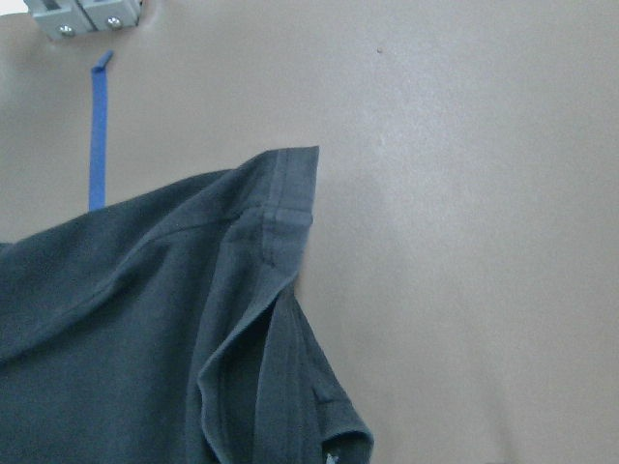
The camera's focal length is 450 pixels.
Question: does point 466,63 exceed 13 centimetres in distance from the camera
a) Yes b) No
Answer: a)

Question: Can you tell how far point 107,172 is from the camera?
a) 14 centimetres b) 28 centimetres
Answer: b)

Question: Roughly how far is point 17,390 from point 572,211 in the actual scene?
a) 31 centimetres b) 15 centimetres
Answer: a)

